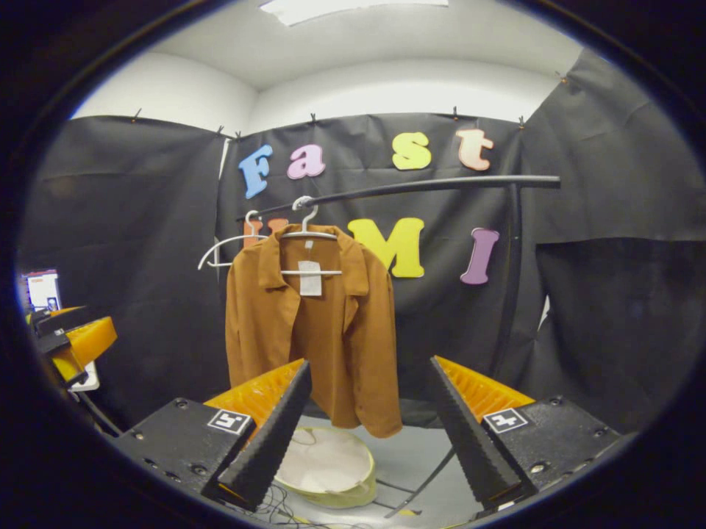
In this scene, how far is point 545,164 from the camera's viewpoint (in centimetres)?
73.7

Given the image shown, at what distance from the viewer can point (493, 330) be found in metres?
0.95

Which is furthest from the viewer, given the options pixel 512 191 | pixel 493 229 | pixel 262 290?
pixel 493 229

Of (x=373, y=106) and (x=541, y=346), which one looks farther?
(x=373, y=106)

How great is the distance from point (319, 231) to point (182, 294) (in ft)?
3.49

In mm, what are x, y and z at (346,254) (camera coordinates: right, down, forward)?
(-14, -24, 507)

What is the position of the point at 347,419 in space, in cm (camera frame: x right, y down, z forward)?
(-2.4, 50.4, 53.7)

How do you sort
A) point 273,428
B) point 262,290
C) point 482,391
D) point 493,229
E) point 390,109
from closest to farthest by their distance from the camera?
point 273,428, point 482,391, point 262,290, point 493,229, point 390,109

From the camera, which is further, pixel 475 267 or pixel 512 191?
pixel 475 267

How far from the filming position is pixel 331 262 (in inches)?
21.44

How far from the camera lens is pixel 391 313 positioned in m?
0.54

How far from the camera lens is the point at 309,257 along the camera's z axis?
1.797 ft

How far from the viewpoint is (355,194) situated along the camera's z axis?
16.56 inches

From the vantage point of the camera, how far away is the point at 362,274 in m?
0.51

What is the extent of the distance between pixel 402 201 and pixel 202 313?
1.30 meters

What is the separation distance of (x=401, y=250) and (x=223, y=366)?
1291 millimetres

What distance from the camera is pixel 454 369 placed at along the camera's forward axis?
0.405ft

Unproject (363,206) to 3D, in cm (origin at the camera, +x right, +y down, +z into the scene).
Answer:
(4.9, -32.1, 110.4)

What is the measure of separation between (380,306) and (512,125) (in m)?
1.43

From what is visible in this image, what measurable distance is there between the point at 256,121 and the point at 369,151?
1.26 m

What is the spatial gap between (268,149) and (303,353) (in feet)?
4.37

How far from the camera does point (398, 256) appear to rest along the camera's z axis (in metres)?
1.05

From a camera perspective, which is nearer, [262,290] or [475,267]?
[262,290]
